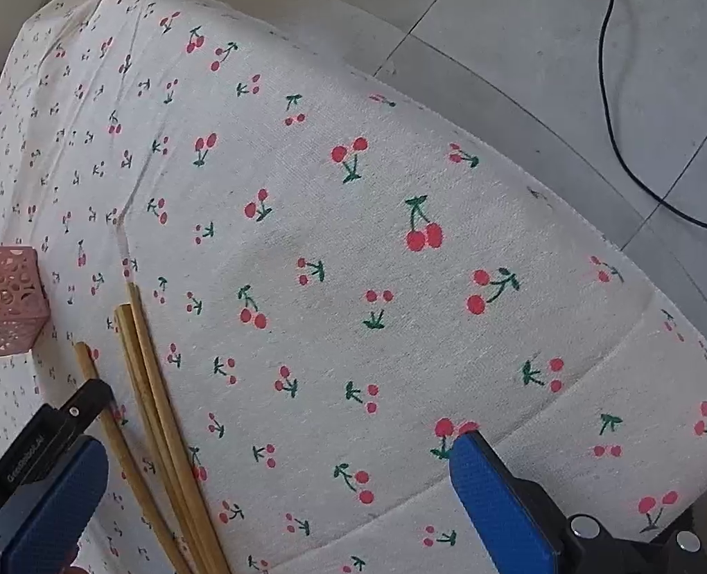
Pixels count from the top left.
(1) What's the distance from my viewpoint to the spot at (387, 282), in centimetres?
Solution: 13.9
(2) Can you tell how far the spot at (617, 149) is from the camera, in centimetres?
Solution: 31.7
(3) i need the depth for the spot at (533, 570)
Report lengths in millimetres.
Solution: 67
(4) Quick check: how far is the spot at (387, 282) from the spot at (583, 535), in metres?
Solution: 0.096
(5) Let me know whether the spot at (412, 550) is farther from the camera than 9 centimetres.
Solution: Yep.
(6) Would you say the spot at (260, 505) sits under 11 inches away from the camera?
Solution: Yep.
